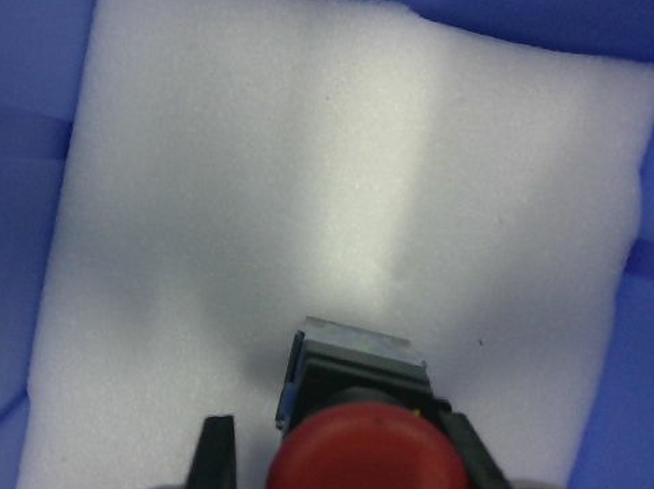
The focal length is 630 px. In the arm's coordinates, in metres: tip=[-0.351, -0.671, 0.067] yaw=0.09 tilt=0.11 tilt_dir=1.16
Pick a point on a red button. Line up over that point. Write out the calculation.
Red button: pixel (367, 476)
Going straight down, the gripper lands at: (333, 448)
Gap right in the picture ≈ 0.004 m
Gap up in the picture ≈ 0.006 m, ignoring height (the point only appears below the landing spot because of the viewpoint)
Picture right, in the arm's axes = (cos(yaw), sin(yaw)) = (cos(0.09), sin(0.09)) = (0.996, 0.090)
Picture up, in the arm's axes = (-sin(yaw), cos(yaw)) = (-0.090, 0.996)
Move = gap right * picture right + gap up * picture up = 0.004 * (0.996, 0.090) + 0.006 * (-0.090, 0.996) = (0.003, 0.006) m
Goal = tip + move = (-0.351, -0.671) + (0.003, 0.006) = (-0.348, -0.665) m
Distance to move = sqrt(0.003^2 + 0.006^2) = 0.007 m
Lined up already (within 0.02 m)? 0.007 < 0.02, so yes
